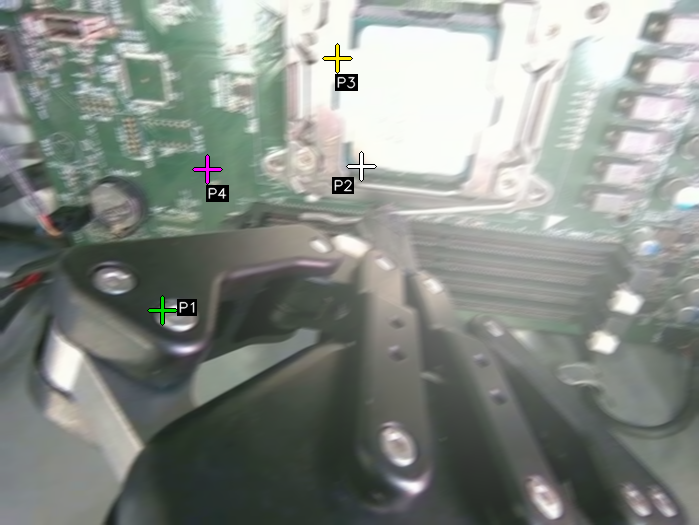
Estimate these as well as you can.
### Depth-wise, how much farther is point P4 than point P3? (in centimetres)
3.4 cm

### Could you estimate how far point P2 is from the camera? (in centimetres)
14.7 cm

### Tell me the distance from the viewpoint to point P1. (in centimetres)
7.2 cm

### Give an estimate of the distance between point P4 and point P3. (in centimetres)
6.6 cm

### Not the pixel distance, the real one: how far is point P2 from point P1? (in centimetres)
9.3 cm

